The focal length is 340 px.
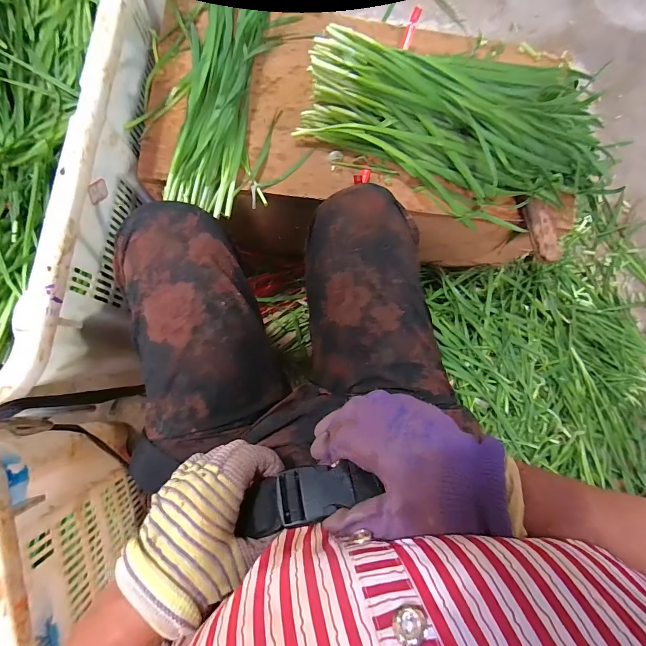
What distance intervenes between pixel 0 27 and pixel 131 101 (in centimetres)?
17.9

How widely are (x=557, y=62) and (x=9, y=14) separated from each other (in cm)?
77.3

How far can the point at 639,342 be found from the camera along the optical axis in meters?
0.726

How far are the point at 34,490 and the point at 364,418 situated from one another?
1.319 ft

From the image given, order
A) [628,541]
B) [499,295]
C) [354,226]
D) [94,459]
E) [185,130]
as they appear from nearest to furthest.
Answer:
[628,541] → [354,226] → [185,130] → [94,459] → [499,295]

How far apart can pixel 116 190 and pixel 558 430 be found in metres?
0.875

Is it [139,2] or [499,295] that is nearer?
[139,2]

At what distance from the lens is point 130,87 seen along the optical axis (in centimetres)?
44.3

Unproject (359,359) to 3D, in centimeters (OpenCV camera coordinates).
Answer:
(3.8, 3.9, 35.0)

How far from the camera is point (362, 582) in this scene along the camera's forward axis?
6.63 inches

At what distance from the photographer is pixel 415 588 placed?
0.164 metres

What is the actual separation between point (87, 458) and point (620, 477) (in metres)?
1.007

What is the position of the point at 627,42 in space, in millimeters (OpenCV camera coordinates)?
(791, -729, 871)

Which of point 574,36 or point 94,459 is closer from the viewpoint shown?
point 94,459

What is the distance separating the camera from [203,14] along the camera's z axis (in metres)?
0.471

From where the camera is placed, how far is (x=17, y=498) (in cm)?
35.1

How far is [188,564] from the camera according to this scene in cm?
19.7

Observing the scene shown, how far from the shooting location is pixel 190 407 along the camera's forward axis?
30.4 cm

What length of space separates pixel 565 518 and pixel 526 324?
53.6cm

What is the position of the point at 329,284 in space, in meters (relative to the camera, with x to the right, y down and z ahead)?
(0.007, -0.040, 0.348)

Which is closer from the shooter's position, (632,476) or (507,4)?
(632,476)

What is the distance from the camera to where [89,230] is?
0.400m

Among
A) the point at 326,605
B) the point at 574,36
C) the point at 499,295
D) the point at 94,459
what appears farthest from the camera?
the point at 574,36
